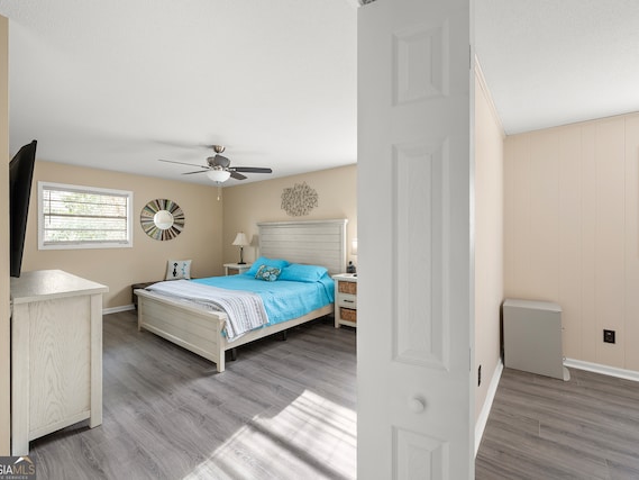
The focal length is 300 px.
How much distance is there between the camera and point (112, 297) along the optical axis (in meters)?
5.07

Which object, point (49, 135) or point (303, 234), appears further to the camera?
point (303, 234)

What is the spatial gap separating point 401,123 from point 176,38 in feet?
4.96

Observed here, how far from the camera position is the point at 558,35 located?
1573 millimetres

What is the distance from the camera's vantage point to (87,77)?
207 cm

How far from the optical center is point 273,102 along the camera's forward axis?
8.08 feet

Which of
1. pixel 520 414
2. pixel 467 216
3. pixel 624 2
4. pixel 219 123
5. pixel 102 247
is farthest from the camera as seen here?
pixel 102 247

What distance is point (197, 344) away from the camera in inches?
123

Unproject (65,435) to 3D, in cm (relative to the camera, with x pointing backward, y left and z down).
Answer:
(-195, 165, 127)

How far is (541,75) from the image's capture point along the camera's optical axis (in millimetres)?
1972

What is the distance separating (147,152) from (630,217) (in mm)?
5237

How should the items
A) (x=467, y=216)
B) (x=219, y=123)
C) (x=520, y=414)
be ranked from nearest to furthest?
1. (x=467, y=216)
2. (x=520, y=414)
3. (x=219, y=123)

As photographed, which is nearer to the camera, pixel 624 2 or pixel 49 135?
pixel 624 2

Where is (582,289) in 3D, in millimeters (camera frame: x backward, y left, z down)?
(-2772, -2508, 473)

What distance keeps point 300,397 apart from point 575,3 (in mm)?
2918

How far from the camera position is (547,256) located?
2.92 m

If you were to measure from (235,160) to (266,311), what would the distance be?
7.52 feet

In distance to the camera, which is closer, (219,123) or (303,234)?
(219,123)

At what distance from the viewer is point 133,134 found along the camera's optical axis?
3.21 metres

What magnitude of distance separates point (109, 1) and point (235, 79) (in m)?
0.80

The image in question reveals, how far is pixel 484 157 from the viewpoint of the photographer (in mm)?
1986

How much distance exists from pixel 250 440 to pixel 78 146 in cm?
391

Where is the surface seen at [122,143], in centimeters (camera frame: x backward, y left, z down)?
(-352, 231, -113)
